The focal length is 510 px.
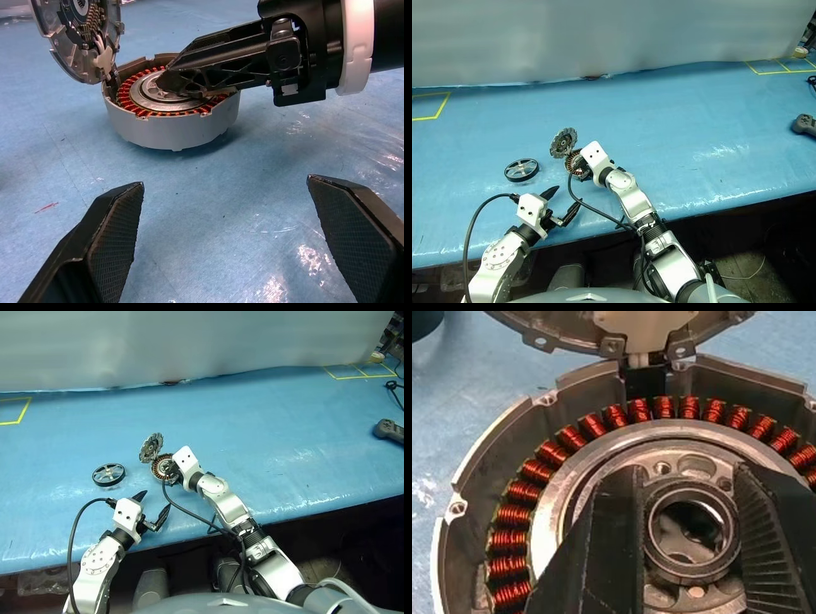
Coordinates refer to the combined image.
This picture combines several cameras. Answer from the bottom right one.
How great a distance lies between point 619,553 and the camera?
0.244 feet

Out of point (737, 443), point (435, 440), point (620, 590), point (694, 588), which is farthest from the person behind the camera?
point (435, 440)

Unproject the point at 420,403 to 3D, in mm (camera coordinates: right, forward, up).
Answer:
(-65, 172, 20)

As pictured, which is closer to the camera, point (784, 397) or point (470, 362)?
point (784, 397)

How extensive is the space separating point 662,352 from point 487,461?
0.05 metres

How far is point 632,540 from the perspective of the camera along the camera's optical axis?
77mm

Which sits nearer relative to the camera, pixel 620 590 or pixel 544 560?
pixel 620 590

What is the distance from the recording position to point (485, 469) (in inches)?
4.59

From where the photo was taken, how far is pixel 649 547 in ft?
0.32

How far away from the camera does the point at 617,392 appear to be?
0.440 feet

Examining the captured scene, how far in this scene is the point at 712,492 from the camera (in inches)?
4.12

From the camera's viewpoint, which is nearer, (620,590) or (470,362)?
(620,590)

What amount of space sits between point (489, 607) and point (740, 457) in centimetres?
6.3

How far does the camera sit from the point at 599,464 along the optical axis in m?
0.12

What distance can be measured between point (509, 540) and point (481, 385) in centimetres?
8.0

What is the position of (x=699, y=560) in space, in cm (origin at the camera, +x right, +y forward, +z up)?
(1.7, 10.5, -2.0)

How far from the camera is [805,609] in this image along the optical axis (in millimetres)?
65

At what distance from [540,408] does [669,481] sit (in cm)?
3.8

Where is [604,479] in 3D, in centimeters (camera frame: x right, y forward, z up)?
(-0.2, 9.2, -0.3)

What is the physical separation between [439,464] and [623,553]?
0.322ft

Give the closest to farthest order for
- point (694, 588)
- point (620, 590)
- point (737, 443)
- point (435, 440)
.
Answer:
1. point (620, 590)
2. point (694, 588)
3. point (737, 443)
4. point (435, 440)

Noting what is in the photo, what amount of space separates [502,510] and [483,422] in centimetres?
5.6

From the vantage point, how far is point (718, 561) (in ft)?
0.32
